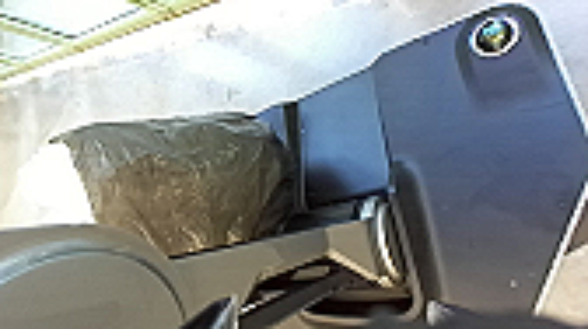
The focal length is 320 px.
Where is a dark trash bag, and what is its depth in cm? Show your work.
Position in the image: (187, 176)
Opposite edges: (90, 193), (292, 176)
Apparent size = sqrt((292 - 90)^2 + (193 - 176)^2) = 203 px
Real size: about 24.7 cm
Distance from the camera = focal length * real size / apparent size = 320 * 24.7 / 203 = 38.9 cm
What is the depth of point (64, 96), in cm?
202.4
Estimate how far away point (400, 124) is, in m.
0.487
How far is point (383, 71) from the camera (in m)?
0.520
